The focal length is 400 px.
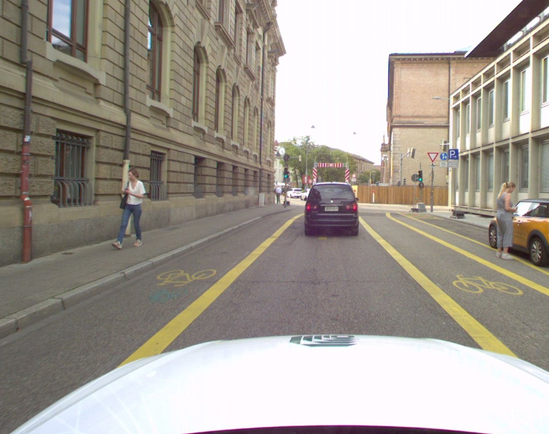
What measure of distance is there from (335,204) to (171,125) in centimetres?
666

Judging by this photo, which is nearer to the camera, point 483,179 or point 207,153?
point 207,153

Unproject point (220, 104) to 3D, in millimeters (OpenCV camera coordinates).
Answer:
(-2851, -6058, 21477)

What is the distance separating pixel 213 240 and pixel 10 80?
6.50 m

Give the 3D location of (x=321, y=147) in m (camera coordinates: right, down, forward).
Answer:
(9.78, -13.80, 77.62)

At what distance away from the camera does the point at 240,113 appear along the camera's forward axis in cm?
2478

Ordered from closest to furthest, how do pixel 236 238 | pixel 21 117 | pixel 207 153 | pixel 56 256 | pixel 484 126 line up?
1. pixel 21 117
2. pixel 56 256
3. pixel 236 238
4. pixel 207 153
5. pixel 484 126

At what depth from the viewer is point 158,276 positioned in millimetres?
7315

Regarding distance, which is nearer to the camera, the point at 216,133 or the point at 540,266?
the point at 540,266

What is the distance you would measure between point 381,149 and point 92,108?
238 feet

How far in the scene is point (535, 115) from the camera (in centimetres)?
1610

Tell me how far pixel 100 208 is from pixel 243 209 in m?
15.8

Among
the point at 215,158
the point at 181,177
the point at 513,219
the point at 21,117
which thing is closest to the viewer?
the point at 21,117

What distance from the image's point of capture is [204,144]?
18.2m

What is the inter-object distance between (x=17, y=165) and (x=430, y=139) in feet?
151

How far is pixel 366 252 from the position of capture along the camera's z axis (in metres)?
9.29

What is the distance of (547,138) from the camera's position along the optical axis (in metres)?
15.6

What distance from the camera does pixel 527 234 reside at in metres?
8.38

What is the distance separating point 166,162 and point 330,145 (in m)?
66.1

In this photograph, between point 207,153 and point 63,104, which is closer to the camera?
point 63,104

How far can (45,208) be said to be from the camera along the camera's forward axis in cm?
820

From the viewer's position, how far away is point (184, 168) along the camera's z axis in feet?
51.4

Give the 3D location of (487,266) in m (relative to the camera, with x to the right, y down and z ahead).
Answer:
(4.35, 1.00, 7.71)
